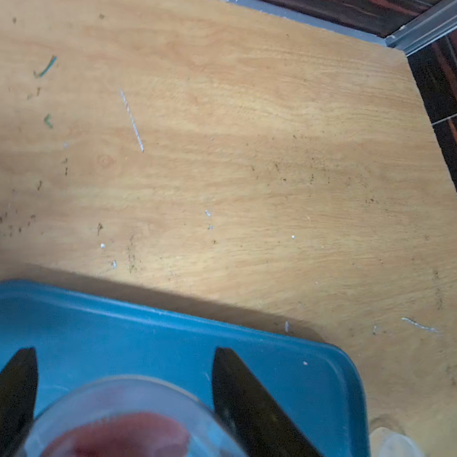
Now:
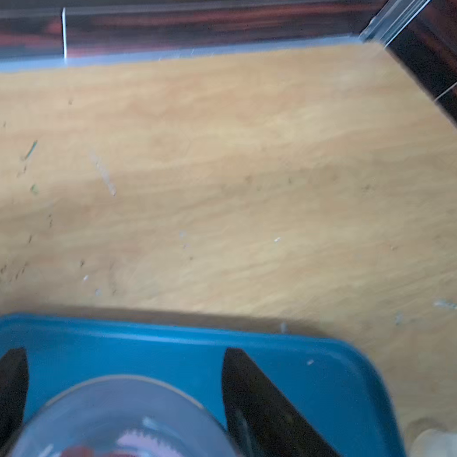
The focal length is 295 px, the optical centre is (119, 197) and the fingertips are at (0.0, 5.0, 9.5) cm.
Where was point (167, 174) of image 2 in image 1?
[201, 140]
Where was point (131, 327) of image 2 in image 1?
[147, 311]
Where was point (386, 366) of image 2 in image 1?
[361, 371]
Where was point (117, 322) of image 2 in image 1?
[133, 304]
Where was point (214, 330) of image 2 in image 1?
[227, 324]
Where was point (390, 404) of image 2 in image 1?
[365, 409]
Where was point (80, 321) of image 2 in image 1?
[94, 297]
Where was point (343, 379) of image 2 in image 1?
[329, 382]
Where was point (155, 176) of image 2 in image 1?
[187, 140]
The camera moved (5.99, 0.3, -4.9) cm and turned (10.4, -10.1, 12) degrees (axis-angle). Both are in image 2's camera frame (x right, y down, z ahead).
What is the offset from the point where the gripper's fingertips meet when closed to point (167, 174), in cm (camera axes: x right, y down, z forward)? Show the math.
In image 1: (201, 140)
Lens distortion: small
Without the rotation = (201, 140) rotated by (-10.4, 10.1, -12) degrees = (249, 170)
Shift in x = 249 − 167 = 82 px
Pixels from centre = 249 − 119 = 130 px
Depth = (focal length × move right − pixels from centre × move ahead) ÷ shift = (295 × 5.99 − 130 × (-4.9)) ÷ 82 = (1767.05 − (-637)) ÷ 82 = 2404.05 ÷ 82 = 29.3 cm
Right of the camera = (x − centre x) × depth ÷ focal length = (167 − 119) × 29.3 ÷ 295 = 4.8 cm
Down from the camera = (y − centre y) × depth ÷ focal length = (174 − 197) × 29.3 ÷ 295 = -2.3 cm
Offset = (right, down, depth) − fingertips = (4.8, -2.3, 29.3) − (0.0, 5.0, 9.5) = (4.8, -7.3, 19.8) cm
Between the fingers? no
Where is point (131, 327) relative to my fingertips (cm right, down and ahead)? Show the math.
In image 1: (147, 311)
Lens distortion: small
Without the rotation = (147, 311) rotated by (-10.4, 10.1, -12) degrees = (239, 369)
Shift in x = 239 − 131 = 108 px
Pixels from centre = 239 − 119 = 120 px
Depth = (focal length × move right − pixels from centre × move ahead) ÷ shift = (295 × 5.99 − 120 × (-4.9)) ÷ 108 = (1767.05 − (-588)) ÷ 108 = 2355.05 ÷ 108 = 21.8 cm
Right of the camera ≈ 0.9 cm
Down from the camera ≈ 9.0 cm
Offset = (right, down, depth) − fingertips = (0.9, 9.0, 21.8) − (0.0, 5.0, 9.5) = (0.9, 4.0, 12.3) cm
Between the fingers? no
